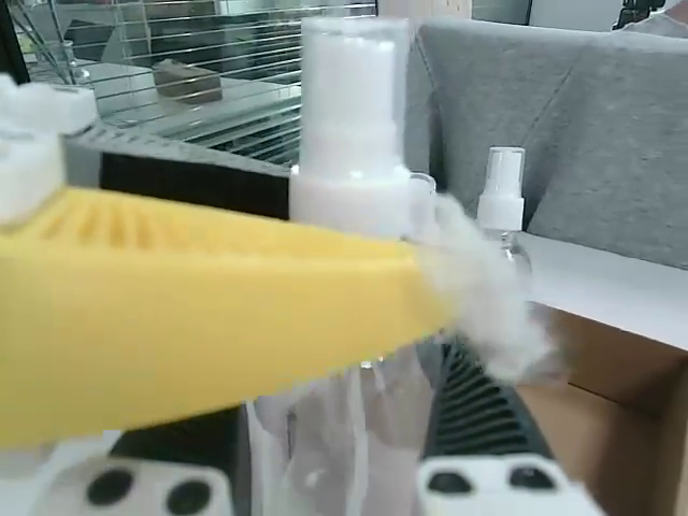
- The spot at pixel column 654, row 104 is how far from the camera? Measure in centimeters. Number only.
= 35.6
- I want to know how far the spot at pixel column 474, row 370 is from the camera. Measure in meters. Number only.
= 0.101
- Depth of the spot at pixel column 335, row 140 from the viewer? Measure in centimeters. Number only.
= 7.3
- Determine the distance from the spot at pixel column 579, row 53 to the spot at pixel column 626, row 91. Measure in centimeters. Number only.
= 4.5
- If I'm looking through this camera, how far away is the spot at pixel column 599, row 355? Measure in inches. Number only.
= 11.1
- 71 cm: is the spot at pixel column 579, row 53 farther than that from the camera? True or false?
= False
